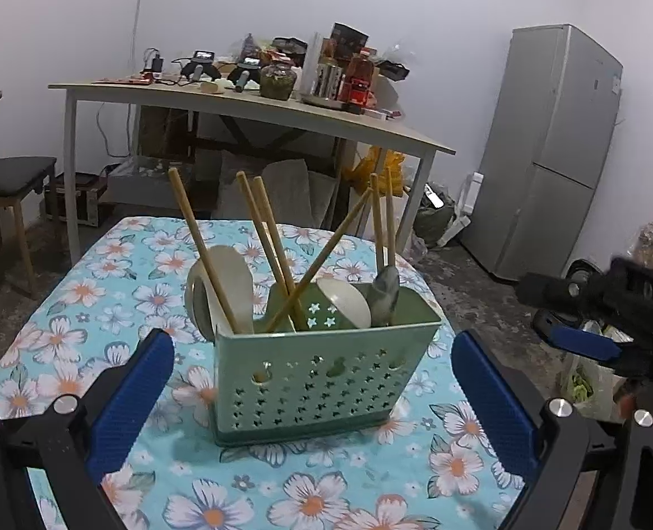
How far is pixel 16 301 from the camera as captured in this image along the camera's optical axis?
2.744 ft

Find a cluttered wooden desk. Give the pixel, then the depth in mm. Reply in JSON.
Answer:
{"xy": [251, 109], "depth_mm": 801}

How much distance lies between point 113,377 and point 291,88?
3.965ft

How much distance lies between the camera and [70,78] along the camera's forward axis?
3.993ft

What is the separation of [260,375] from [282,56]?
1747 millimetres

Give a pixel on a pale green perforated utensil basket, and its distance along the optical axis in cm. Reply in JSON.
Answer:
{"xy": [320, 376], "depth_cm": 25.9}

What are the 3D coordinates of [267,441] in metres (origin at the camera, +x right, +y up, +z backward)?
(-0.052, -0.165, -0.287)

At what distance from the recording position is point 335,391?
278mm

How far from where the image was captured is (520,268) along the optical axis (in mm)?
1914

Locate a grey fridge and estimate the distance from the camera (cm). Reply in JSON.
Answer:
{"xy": [549, 148], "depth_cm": 153.6}

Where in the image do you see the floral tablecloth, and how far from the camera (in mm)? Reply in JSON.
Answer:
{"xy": [225, 506], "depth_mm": 216}

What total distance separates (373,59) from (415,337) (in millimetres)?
1853

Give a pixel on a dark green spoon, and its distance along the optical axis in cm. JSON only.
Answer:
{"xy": [387, 291], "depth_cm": 27.9}

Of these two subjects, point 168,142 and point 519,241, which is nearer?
point 168,142

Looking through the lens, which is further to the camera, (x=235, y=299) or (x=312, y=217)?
(x=312, y=217)

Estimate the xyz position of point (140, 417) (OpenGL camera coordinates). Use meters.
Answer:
(-0.053, -0.045, -0.083)

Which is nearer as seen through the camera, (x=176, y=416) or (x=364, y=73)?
(x=176, y=416)

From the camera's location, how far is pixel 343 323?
247 mm

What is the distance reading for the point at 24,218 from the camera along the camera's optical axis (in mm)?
1179

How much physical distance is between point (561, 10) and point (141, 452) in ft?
10.267

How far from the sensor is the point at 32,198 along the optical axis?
1216 millimetres

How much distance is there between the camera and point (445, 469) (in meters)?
0.290
